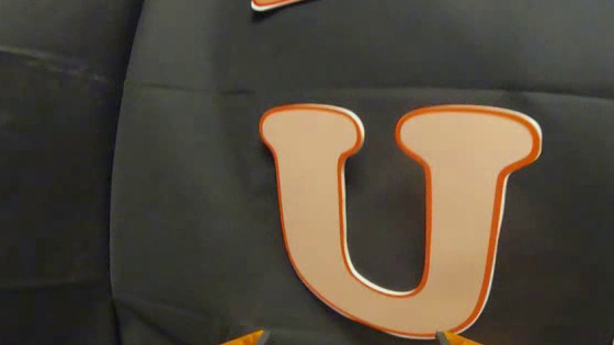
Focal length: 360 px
| front-most of pixel x=355, y=77, pixel x=84, y=232 | pixel x=355, y=77 |
| pixel x=362, y=157 camera distance | 42.0 cm |
| pixel x=181, y=112 depth estimate | 56.0 cm |
| spatial distance pixel x=362, y=157 to pixel x=440, y=148 | 10.3 cm |
| viewer distance to pixel x=401, y=298 | 39.6 cm |
